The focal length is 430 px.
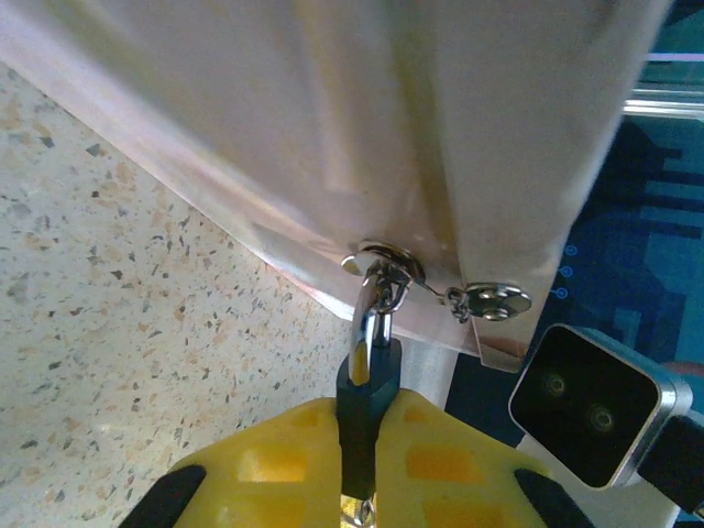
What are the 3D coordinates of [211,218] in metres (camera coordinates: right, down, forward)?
(-0.037, -0.012, 0.114)

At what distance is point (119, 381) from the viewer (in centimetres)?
10.0

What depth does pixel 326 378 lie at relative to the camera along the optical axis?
21.1 cm

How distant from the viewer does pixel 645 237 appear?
67.8 centimetres

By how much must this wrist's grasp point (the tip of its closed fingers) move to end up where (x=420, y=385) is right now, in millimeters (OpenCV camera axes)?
(70, 92, 351)

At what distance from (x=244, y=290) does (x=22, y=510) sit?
0.073 meters

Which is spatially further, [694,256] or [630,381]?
[694,256]

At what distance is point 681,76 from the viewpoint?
66.3 cm

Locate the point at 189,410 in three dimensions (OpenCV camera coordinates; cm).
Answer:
(-4.7, 4.3, 12.5)

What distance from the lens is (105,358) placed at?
3.74 inches

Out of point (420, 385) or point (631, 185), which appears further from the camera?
point (631, 185)

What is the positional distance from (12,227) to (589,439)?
0.166 meters

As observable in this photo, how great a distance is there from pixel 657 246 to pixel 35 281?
0.801m

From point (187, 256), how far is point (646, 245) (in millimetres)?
761

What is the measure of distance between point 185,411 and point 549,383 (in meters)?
0.123

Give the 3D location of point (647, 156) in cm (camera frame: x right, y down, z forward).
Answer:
(49.0, -17.7, 70.2)

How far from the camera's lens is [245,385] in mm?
149

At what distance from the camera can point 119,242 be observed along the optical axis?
0.303 ft

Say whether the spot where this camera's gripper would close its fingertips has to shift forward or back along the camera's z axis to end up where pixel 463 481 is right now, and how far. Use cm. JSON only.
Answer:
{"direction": "back", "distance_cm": 2.5}

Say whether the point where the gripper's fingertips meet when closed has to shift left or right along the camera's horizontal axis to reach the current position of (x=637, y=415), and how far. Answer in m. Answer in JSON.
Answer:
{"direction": "right", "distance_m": 0.086}

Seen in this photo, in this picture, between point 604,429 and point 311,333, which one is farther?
point 311,333

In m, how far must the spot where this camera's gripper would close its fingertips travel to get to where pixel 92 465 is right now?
0.063

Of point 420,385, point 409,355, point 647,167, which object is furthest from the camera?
point 647,167

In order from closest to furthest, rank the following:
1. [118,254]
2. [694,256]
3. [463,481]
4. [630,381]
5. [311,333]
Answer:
1. [463,481]
2. [118,254]
3. [630,381]
4. [311,333]
5. [694,256]

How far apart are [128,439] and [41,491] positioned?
0.066ft

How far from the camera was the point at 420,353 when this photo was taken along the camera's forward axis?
408 millimetres

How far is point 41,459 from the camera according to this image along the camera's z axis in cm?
8.6
